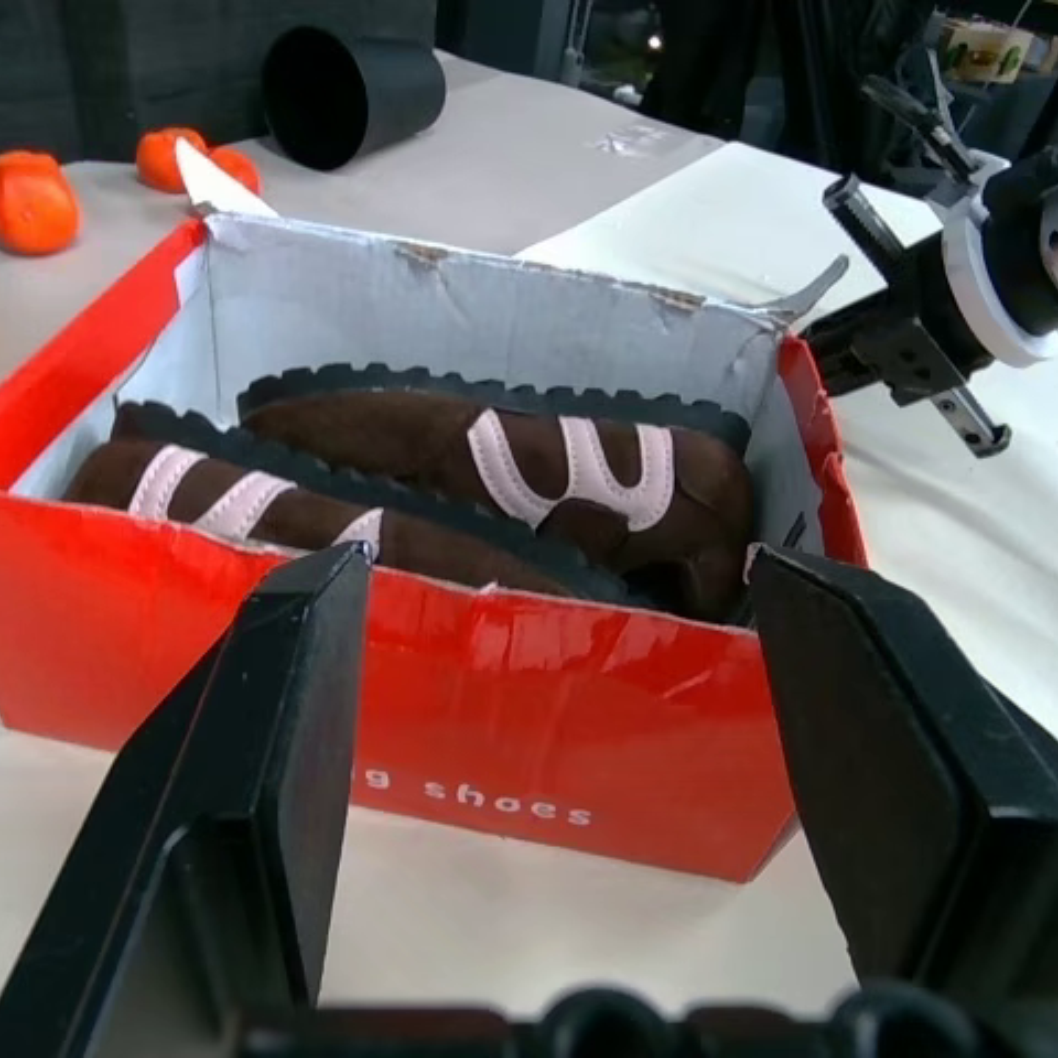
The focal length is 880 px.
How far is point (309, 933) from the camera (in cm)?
7.0
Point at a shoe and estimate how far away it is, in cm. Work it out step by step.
Pixel: (148, 479)
Edge pixels: (85, 465), (528, 566)
Span in the image = sqrt((528 - 85)**2 + (566 - 465)**2) = 454 px
True span ~ 10.7 cm
Distance = focal length * true span / span in the image = 880 * 10.7 / 454 = 20.7 cm
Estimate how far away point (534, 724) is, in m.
0.177
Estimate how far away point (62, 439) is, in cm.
20.3
